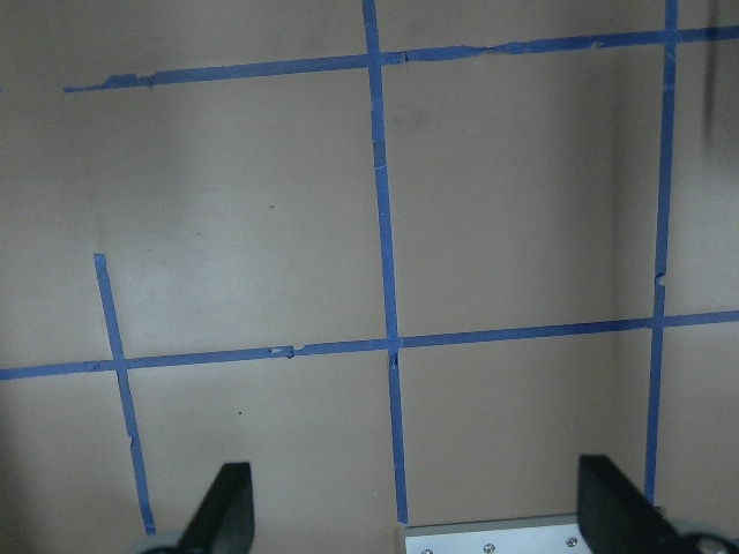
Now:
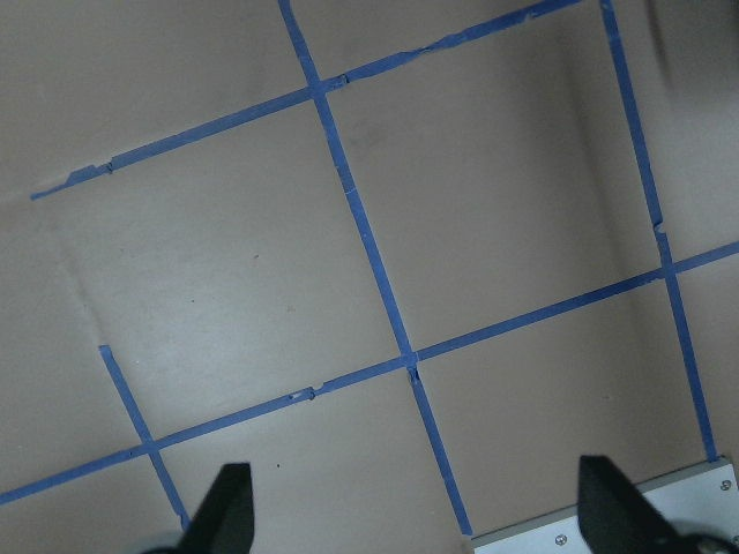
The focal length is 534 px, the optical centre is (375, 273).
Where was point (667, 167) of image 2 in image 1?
[684, 225]
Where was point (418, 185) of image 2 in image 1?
[446, 179]
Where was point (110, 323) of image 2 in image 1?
[111, 234]
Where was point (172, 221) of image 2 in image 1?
[199, 150]
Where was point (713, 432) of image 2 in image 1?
[656, 483]
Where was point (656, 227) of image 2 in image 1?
[657, 279]
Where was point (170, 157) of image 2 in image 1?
[213, 87]
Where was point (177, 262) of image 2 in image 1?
[193, 192]
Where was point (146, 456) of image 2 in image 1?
[113, 372]
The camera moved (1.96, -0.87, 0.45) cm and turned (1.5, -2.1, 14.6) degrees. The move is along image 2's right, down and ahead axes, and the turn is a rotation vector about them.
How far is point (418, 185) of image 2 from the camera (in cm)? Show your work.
In image 1: (446, 179)
Lens distortion: small
With the camera's turn undone = (446, 179) rotated by (-1.5, 2.1, -14.6) degrees = (441, 175)
Shift in x = 441 - 418 = 23 px
Pixels from centre = 441 - 375 = 66 px
Depth = (focal length * move right - pixels from centre * move ahead) / shift = (534 * 1.96 - 66 * 0.45) / 23 = (1046.64 - 29.7) / 23 = 1016.94 / 23 = 44.2 cm
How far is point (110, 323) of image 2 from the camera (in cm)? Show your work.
In image 1: (111, 234)
Lens distortion: small
With the camera's turn undone = (111, 234) rotated by (-1.5, 2.1, -14.6) degrees = (135, 313)
Shift in x = 135 - 110 = 25 px
Pixels from centre = 135 - 375 = -240 px
Depth = (focal length * move right - pixels from centre * move ahead) / shift = (534 * 1.96 - (-240) * 0.45) / 25 = (1046.64 - (-108)) / 25 = 1154.64 / 25 = 46.2 cm
